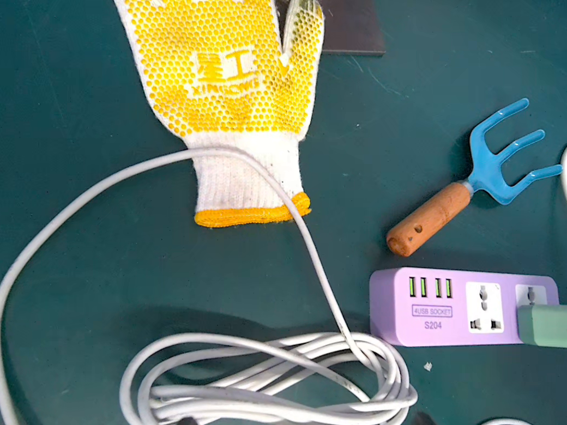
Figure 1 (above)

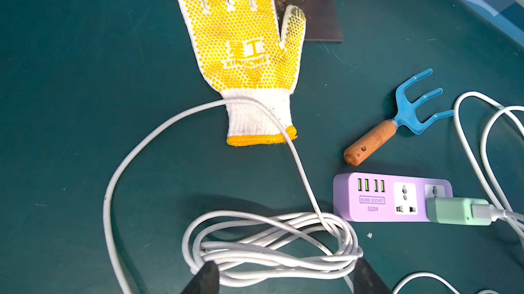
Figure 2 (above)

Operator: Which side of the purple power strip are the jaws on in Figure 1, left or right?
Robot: Left
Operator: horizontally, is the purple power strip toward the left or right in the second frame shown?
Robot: Right
